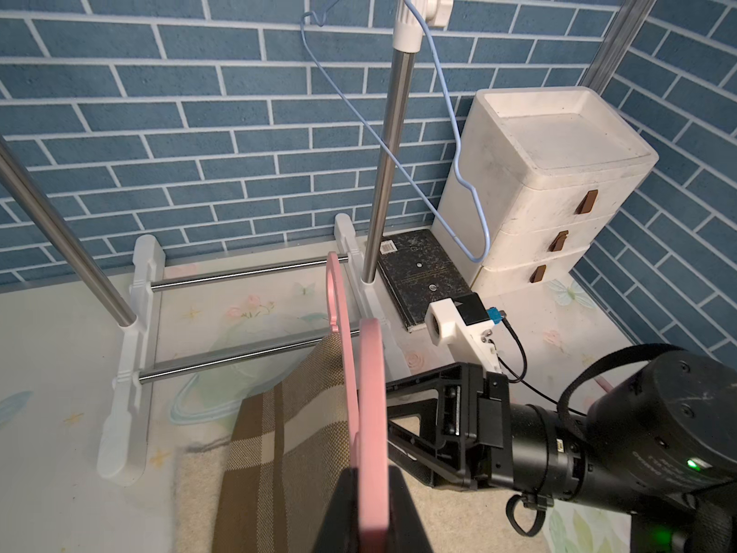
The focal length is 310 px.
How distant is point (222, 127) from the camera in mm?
493

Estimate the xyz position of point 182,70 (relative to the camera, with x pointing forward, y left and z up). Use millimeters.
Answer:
(432, 248, 256)

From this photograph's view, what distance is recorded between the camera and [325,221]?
682mm

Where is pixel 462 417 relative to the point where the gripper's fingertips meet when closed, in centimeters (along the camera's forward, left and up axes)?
(9.8, -5.8, -2.7)

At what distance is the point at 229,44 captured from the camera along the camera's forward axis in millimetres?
430

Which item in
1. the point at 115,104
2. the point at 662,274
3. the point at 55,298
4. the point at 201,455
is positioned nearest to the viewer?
the point at 201,455

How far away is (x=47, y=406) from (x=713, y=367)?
2.233ft

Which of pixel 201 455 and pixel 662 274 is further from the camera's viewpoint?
pixel 662 274

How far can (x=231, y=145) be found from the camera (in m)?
0.513

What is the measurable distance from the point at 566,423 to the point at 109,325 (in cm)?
62.3

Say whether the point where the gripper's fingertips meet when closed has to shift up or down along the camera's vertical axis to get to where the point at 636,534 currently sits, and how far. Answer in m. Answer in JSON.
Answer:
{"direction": "down", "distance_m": 0.104}

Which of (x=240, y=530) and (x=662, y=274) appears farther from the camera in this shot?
(x=662, y=274)

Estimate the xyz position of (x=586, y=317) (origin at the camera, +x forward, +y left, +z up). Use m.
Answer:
(0.625, -0.445, -0.080)

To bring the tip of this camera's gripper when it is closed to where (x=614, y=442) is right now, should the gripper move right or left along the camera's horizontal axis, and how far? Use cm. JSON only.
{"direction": "right", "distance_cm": 14.1}

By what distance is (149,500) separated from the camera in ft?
1.176

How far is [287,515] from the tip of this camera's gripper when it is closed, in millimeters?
330

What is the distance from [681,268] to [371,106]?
0.622 m

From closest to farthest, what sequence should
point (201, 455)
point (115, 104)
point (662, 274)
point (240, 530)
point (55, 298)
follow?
point (240, 530)
point (201, 455)
point (115, 104)
point (55, 298)
point (662, 274)

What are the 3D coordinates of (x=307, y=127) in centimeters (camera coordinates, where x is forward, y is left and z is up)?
(53.6, 10.4, 23.1)

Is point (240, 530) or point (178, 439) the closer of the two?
point (240, 530)

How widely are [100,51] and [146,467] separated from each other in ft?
1.586

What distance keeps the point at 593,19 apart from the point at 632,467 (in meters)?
0.708

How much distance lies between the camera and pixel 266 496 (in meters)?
0.361

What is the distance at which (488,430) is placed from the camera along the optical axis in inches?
7.24

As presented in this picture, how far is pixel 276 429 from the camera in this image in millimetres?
407

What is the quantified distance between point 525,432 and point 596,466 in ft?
0.148

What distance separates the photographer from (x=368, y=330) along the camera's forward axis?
82mm
